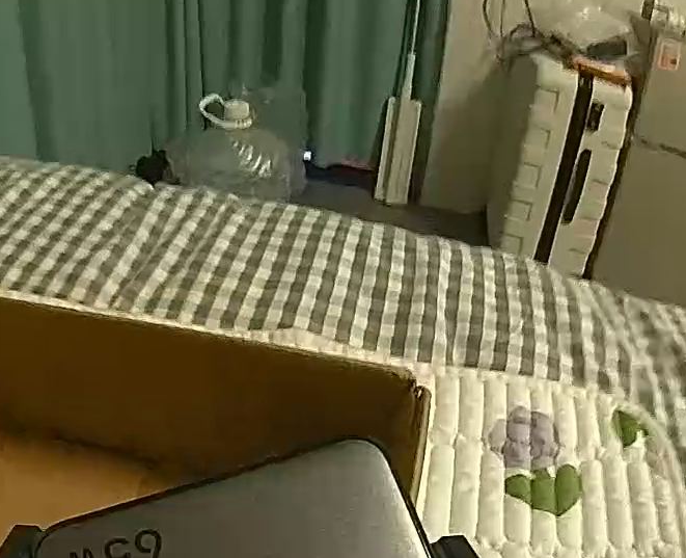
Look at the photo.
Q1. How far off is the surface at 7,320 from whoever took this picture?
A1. 0.8ft.

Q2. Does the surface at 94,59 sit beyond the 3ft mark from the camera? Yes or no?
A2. Yes.

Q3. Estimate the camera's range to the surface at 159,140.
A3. 7.2ft.

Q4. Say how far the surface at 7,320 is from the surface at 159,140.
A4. 6.7ft.

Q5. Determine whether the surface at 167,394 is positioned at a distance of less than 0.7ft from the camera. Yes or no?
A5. No.

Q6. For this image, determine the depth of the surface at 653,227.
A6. 5.4ft.

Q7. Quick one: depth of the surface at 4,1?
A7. 4.0ft.

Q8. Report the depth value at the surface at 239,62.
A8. 6.9ft.

